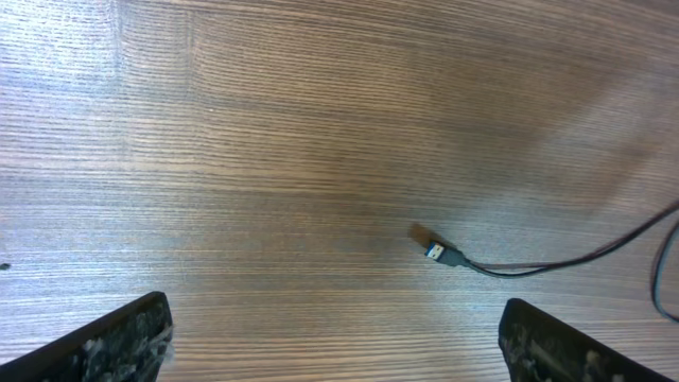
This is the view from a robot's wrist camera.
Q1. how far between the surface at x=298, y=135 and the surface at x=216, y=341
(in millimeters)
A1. 171 millimeters

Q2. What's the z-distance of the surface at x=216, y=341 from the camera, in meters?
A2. 0.263 meters

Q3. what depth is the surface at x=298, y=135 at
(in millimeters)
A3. 221 millimeters

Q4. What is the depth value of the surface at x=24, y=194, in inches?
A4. 7.9 inches

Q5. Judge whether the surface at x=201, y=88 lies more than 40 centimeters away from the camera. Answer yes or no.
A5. no

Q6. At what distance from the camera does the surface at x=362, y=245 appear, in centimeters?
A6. 25.8 centimeters

